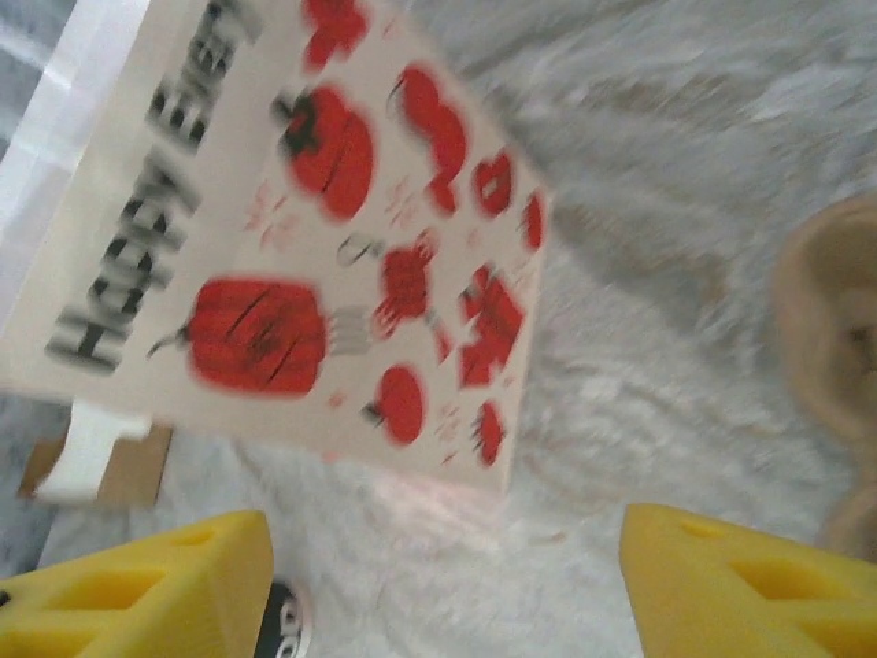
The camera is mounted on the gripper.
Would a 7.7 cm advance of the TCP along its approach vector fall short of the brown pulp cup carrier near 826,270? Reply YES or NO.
YES
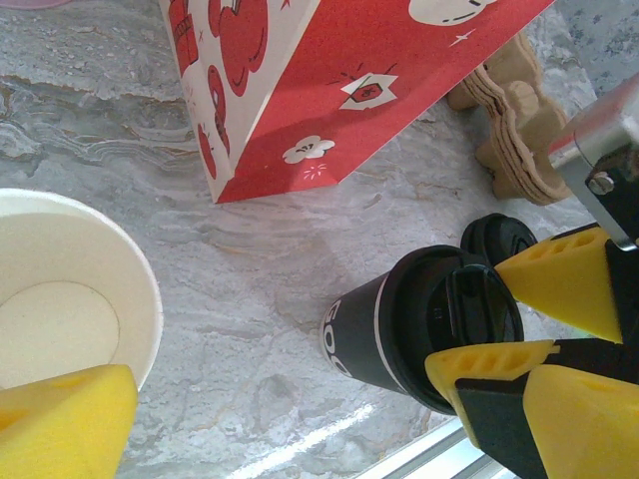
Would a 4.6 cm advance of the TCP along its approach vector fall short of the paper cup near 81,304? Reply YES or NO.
YES
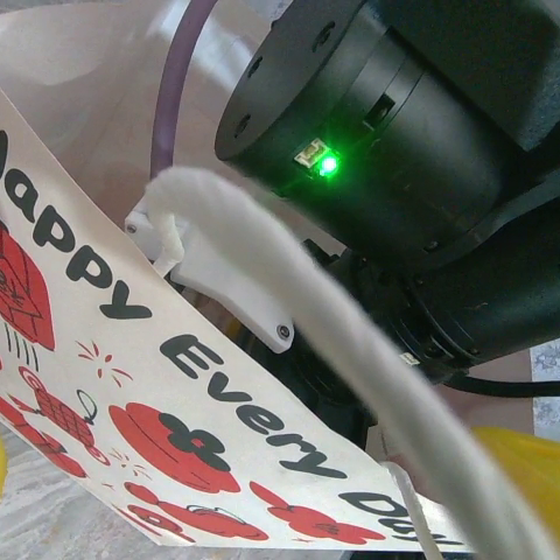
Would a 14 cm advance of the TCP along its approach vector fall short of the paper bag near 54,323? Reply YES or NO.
NO
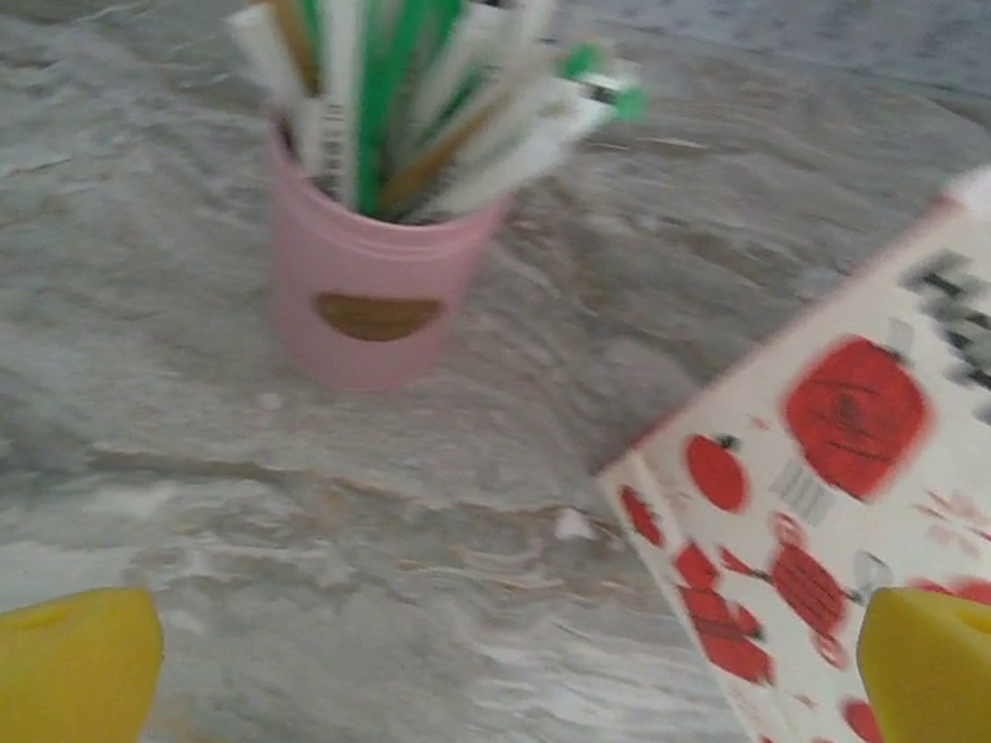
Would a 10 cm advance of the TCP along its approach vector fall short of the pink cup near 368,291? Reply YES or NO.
YES
